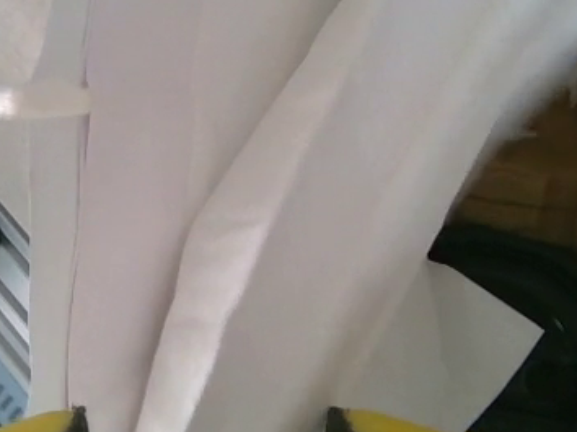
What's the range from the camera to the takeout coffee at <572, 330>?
21.7 centimeters from the camera.
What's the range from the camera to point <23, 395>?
45.6 centimeters from the camera.
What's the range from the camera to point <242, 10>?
14.9 centimeters from the camera.
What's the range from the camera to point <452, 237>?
23.7 centimeters from the camera.
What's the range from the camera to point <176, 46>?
13.0 centimeters from the camera.
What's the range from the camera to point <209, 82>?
14.4 centimeters from the camera.
